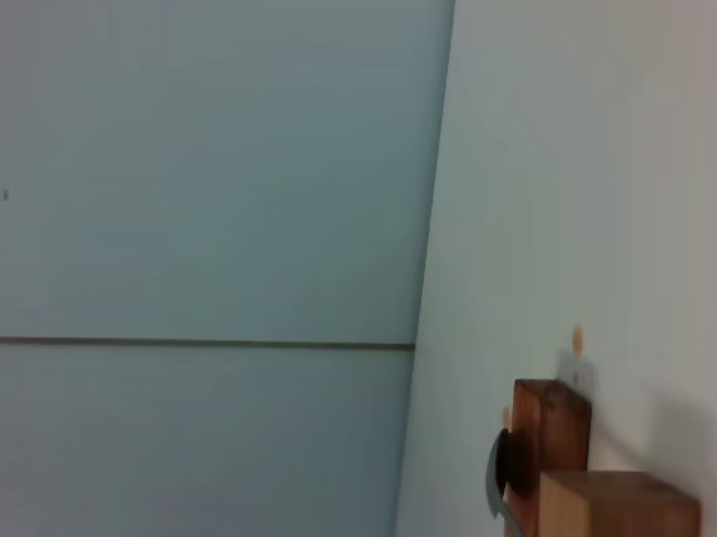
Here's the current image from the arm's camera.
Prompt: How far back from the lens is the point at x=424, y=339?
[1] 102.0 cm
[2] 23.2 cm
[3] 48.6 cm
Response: [3]

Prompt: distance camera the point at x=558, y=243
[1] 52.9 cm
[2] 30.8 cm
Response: [2]

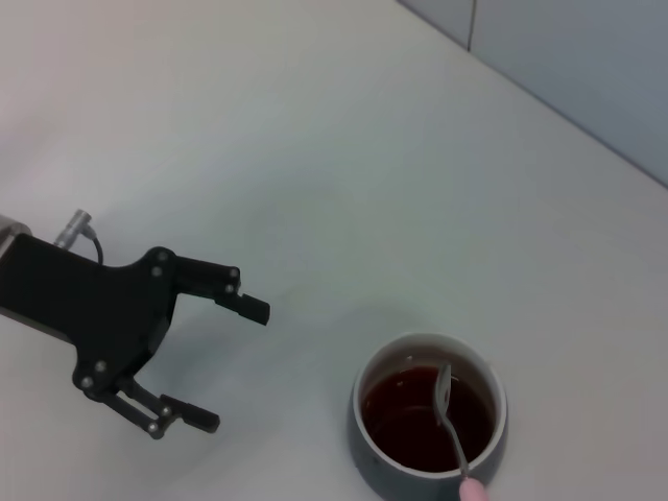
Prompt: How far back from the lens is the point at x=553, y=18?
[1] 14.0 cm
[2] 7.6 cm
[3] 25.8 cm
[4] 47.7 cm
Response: [4]

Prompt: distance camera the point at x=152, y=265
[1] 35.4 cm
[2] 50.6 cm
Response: [1]

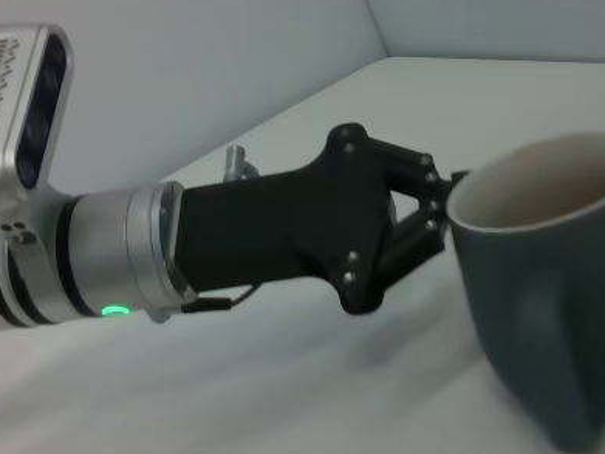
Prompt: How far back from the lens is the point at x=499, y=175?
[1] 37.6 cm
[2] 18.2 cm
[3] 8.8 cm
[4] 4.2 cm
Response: [1]

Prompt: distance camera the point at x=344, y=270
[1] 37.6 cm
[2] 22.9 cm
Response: [1]

